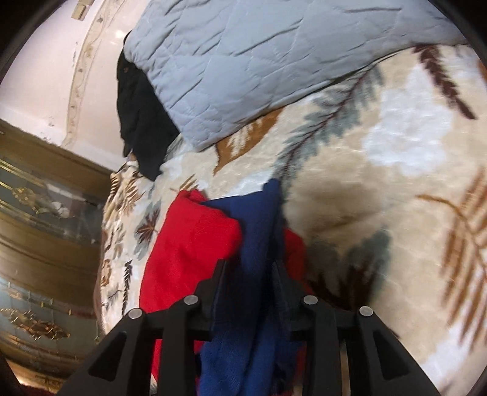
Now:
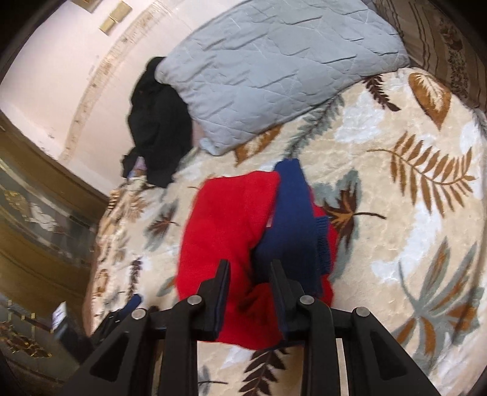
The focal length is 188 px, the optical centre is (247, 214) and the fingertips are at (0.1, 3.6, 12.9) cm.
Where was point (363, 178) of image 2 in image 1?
[397, 257]
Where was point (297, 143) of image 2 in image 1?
[299, 148]
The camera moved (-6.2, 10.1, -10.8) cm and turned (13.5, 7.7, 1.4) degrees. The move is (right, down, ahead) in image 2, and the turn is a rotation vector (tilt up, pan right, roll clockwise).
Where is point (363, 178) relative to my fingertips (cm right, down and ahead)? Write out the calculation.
Same point in image 1: (397, 257)
Lens distortion: too large to triangulate
Depth ≈ 21.4 cm
Right of the camera ≈ 15.7 cm
Down from the camera ≈ -4.8 cm
Offset = (right, down, depth) - fingertips = (15.7, -4.8, 21.4) - (0.1, 3.6, 12.9) = (15.6, -8.4, 8.5) cm
Between the fingers? no
